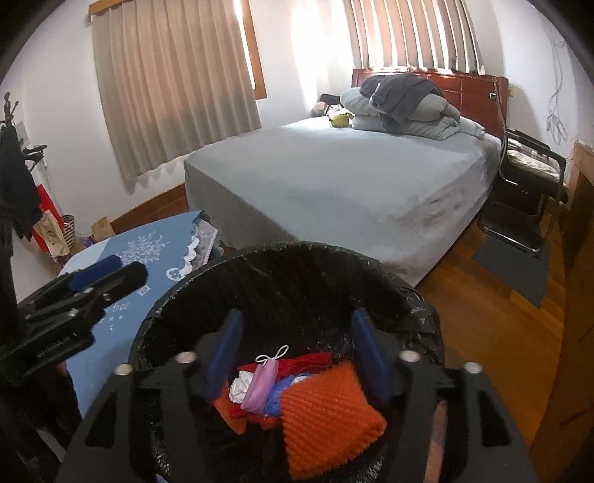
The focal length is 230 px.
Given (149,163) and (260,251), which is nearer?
(260,251)

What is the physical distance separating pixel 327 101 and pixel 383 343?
304.9cm

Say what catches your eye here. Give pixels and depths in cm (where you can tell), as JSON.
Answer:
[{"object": "pink mask", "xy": [264, 383], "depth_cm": 28.8}, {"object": "orange foam netting", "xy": [327, 420]}]

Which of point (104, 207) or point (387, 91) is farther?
point (104, 207)

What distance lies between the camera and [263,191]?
2.244ft

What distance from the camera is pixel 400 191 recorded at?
536 mm

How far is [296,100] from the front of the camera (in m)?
2.374

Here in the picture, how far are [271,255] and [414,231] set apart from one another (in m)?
0.422

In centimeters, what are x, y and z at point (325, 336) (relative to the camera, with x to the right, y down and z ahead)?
(4.2, 12.7, 33.1)

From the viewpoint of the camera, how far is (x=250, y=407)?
26.1cm

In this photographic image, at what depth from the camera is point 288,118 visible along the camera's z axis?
2435 millimetres

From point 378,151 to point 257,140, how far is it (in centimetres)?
90.2

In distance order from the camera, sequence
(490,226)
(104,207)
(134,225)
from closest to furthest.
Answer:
(490,226), (104,207), (134,225)

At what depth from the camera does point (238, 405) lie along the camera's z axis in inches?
11.21

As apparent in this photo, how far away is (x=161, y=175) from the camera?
1892 mm

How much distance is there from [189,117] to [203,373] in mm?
2342

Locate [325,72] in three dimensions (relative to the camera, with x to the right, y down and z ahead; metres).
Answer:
(0.365, -2.457, 2.368)

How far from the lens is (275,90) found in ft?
7.097
